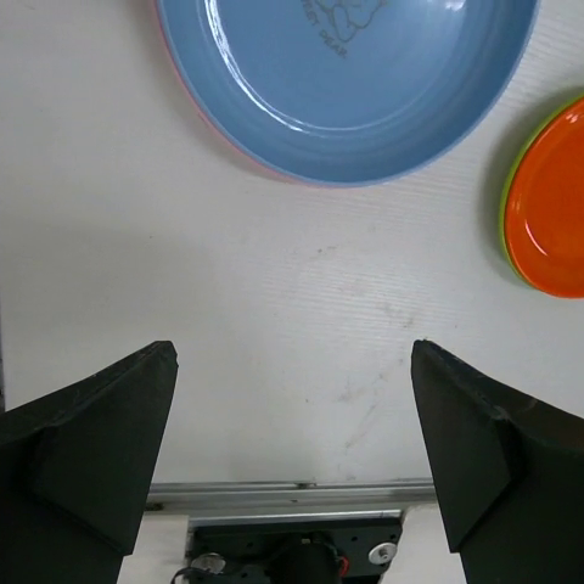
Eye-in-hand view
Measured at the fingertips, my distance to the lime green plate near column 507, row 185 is 9 inches.
